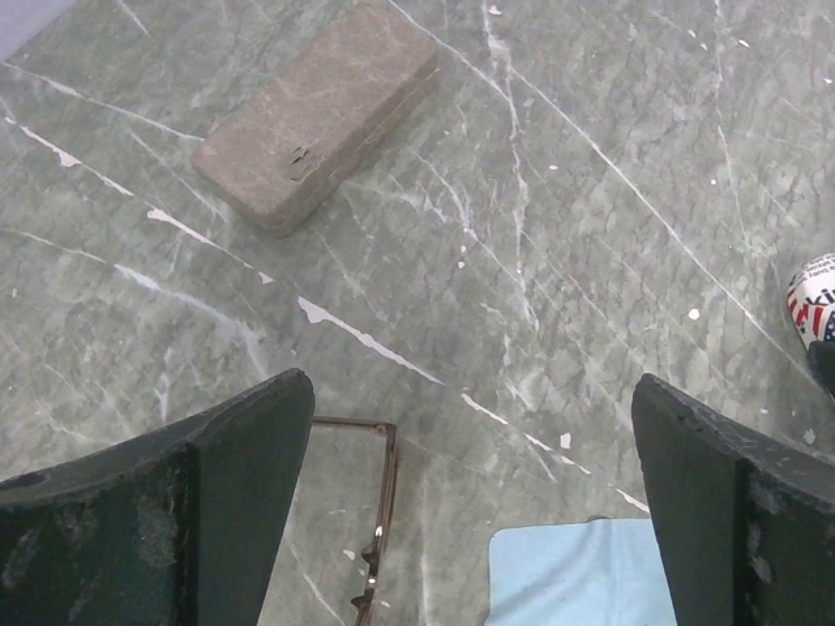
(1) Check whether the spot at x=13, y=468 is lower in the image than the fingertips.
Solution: Yes.
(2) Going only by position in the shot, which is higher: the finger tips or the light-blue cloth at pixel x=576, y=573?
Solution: The finger tips.
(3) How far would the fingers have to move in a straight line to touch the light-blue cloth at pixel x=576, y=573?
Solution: 0.190 meters.
